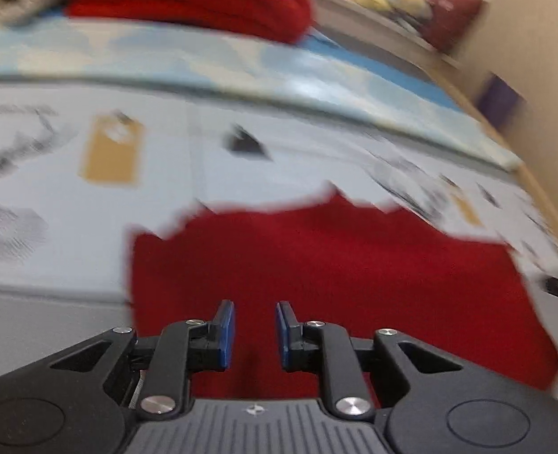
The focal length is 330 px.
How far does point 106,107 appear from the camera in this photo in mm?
366

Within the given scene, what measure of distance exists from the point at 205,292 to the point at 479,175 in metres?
0.791

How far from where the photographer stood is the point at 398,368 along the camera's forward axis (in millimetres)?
75

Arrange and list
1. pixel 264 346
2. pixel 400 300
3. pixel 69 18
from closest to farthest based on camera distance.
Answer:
pixel 264 346, pixel 400 300, pixel 69 18

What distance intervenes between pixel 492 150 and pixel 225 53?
0.905 metres

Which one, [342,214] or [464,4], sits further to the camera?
[464,4]

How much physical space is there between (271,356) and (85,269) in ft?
0.537

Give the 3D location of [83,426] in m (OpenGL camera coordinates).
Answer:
(-0.037, -0.038, -0.046)

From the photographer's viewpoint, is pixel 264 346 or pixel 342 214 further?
pixel 342 214

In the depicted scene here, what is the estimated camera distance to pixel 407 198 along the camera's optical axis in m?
0.502

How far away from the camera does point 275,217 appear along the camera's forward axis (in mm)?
345

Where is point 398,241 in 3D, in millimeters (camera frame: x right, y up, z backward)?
(150, -18, -399)

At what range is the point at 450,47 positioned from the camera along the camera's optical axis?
1251 mm

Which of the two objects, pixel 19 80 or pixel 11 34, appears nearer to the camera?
pixel 19 80

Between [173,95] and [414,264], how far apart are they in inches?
15.76

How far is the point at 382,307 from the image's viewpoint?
316mm

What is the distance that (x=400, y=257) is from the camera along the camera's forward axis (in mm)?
377

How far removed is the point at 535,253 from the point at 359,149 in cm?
54.0

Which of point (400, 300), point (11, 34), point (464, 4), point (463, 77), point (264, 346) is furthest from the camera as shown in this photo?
point (463, 77)

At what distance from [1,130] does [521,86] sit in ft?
5.926

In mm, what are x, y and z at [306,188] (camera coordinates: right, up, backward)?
(35, 49, -415)

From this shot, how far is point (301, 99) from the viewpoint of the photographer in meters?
0.552

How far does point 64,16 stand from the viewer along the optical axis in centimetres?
47.8
